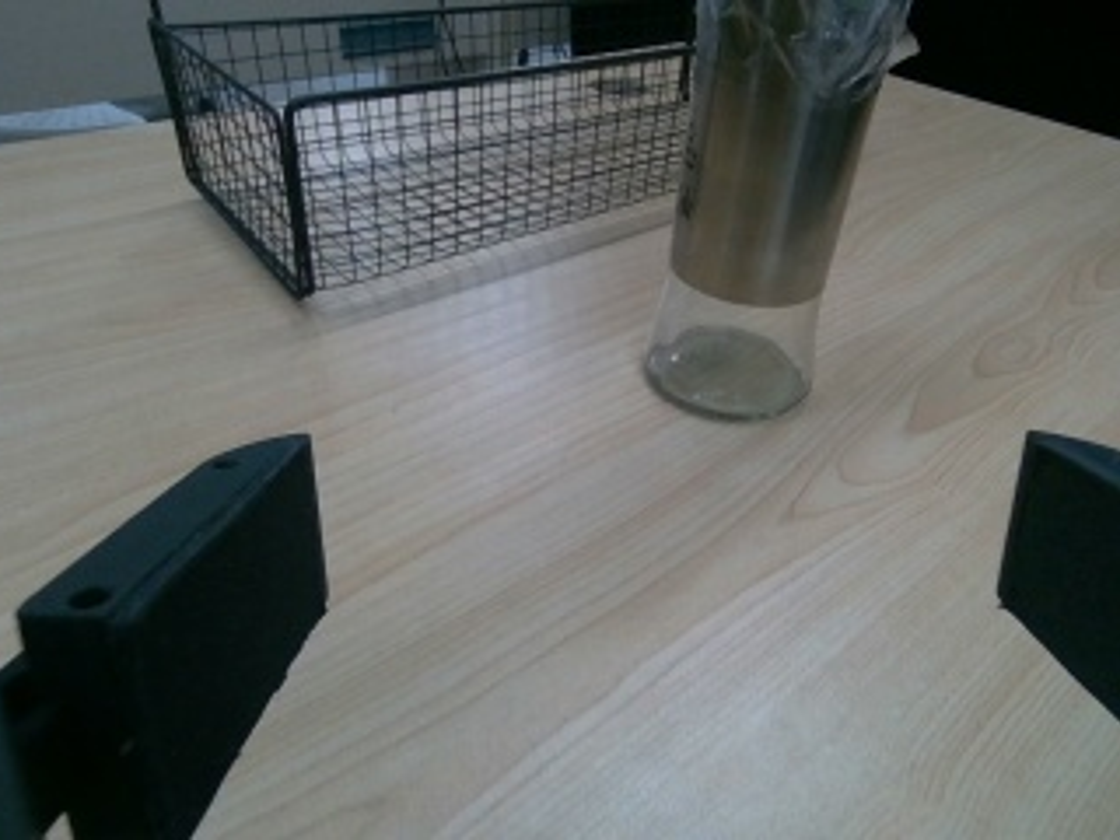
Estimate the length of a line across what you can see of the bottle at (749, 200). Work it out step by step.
Actual span ≈ 5.2 cm
Opposite edges: (679, 189), (846, 215)
Span in pixels = √((846 − 679)² + (215 − 189)²) = 169 px
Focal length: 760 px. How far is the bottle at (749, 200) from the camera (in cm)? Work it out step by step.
Distance = focal length × actual span / span in pixels = 760 × 5.2 / 169 = 23.4 cm
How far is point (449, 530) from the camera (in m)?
0.225
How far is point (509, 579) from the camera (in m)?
0.213
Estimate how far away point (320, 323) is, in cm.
30.6
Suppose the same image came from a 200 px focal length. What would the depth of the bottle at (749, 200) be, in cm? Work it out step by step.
Distance = focal length × actual span / span in pixels = 200 × 5.2 / 169 = 6.2 cm
